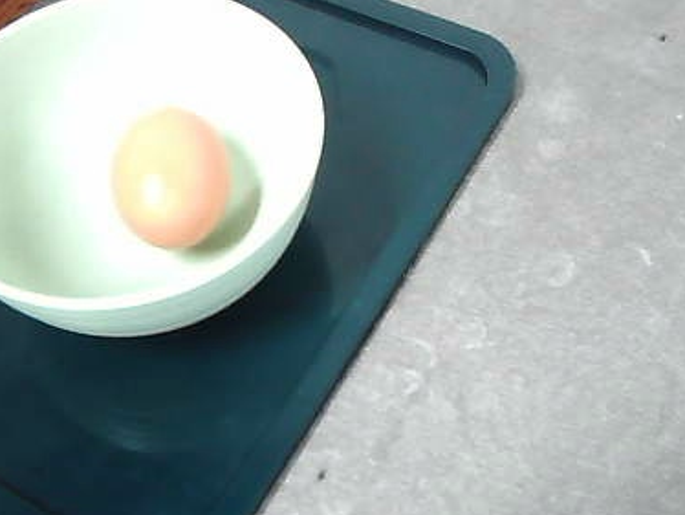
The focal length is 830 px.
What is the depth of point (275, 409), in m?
0.285
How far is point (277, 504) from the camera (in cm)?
27.4
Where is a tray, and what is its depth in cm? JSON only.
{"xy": [114, 453], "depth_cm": 28.2}
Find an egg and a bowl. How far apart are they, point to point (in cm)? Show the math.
Egg: pixel (171, 164), depth ≈ 27.8 cm
Bowl: pixel (21, 131), depth ≈ 29.6 cm
Gap in the image plane ≈ 5.8 cm
Depth gap = 29.6 − 27.8 = 1.8 cm
Straight-line distance = √(gap in the image plane² + depth gap²) = √(5.8² + 1.8²) = 6.1 cm
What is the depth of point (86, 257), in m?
0.303
